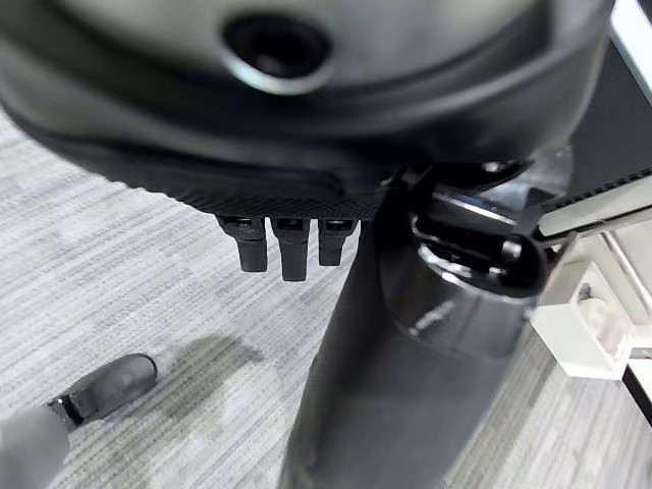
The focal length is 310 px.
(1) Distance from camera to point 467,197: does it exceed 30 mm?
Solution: yes
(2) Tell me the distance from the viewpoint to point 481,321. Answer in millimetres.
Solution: 65 mm
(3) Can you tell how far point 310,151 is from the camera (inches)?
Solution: 2.2 in
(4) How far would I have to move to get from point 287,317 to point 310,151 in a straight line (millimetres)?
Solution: 593 mm
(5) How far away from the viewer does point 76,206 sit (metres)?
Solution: 0.537 m
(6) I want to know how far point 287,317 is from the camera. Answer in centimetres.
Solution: 62.3 cm
